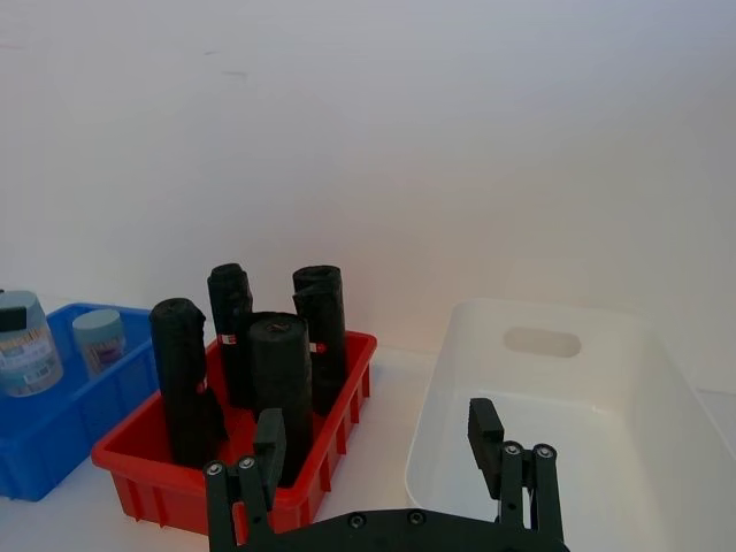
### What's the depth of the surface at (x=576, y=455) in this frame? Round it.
~43 cm

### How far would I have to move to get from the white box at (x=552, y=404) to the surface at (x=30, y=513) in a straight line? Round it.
~51 cm

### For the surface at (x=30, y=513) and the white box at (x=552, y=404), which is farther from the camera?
the white box at (x=552, y=404)

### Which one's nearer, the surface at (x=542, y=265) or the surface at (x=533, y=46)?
the surface at (x=533, y=46)

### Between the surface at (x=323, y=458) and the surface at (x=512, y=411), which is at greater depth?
the surface at (x=512, y=411)

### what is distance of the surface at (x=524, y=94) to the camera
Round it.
~46 cm

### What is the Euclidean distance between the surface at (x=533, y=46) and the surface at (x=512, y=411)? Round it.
~38 cm

